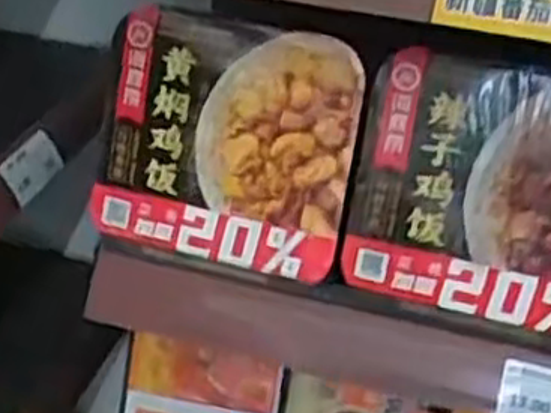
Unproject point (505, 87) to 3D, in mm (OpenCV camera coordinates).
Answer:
(141, -73, 611)

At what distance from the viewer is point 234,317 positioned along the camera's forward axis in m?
0.687

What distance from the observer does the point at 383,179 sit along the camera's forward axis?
646mm

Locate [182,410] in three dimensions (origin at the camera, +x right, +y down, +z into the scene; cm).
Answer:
(-7.7, 16.6, 81.9)

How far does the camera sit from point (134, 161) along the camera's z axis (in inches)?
26.56

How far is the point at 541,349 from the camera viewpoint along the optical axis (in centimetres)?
63.6

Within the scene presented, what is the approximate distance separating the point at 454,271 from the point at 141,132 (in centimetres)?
22.6

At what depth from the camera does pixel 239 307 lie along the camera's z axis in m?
0.686

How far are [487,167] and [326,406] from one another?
0.938ft

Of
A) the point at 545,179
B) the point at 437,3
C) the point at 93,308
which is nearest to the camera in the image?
the point at 437,3

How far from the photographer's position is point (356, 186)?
648mm

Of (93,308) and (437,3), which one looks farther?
(93,308)

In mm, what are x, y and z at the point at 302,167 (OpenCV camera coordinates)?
(17, -26, 648)

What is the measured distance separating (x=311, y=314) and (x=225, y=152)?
12.3 cm

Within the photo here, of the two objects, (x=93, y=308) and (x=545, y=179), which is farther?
(x=93, y=308)

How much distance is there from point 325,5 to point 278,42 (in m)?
0.104

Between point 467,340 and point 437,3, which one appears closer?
point 437,3

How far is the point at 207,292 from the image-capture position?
0.687 m

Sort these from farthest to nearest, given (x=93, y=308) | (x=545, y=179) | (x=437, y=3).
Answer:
(x=93, y=308)
(x=545, y=179)
(x=437, y=3)

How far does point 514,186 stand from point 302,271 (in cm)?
14.8

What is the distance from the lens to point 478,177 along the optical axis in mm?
626

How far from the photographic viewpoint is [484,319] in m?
0.647

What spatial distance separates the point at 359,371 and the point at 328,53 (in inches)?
8.25
